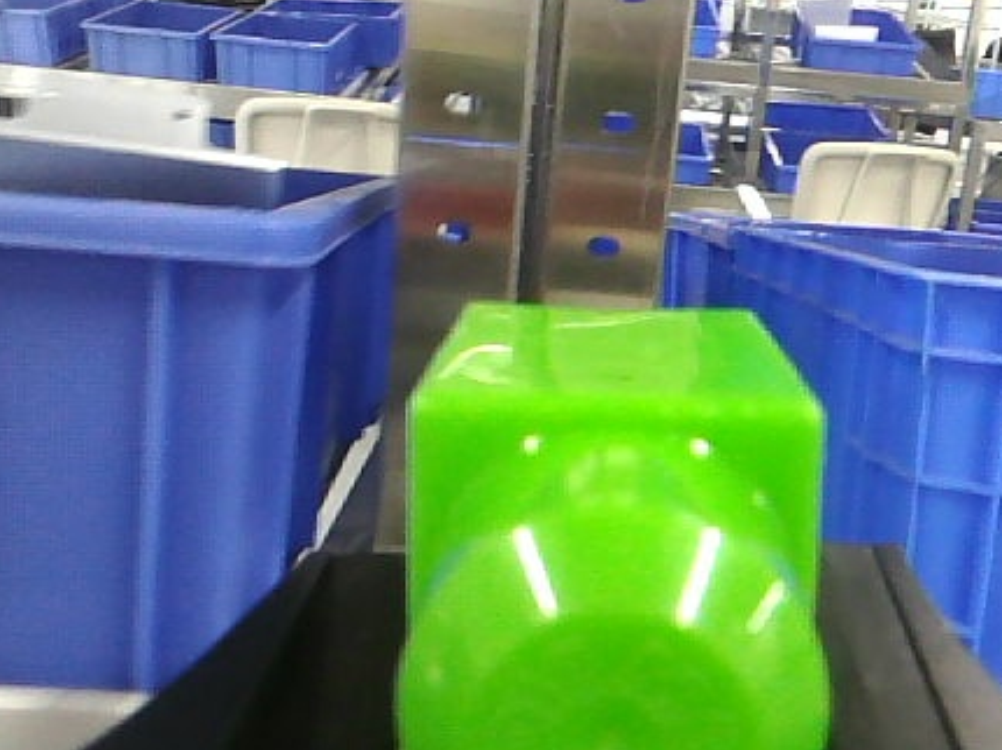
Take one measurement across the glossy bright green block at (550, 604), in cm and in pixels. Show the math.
True size: about 3.0 cm
Edge pixels: (406, 604), (814, 604)
Apparent size = 814 - 406 = 408 px
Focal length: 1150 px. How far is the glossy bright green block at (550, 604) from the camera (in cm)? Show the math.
Depth = focal length * true size / apparent size = 1150 * 3.0 / 408 = 8.5 cm
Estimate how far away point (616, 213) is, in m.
0.46
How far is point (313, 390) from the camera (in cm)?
40.1
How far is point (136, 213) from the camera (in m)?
0.33
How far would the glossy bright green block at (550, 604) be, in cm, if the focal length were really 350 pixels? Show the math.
Depth = focal length * true size / apparent size = 350 * 3.0 / 408 = 2.6 cm
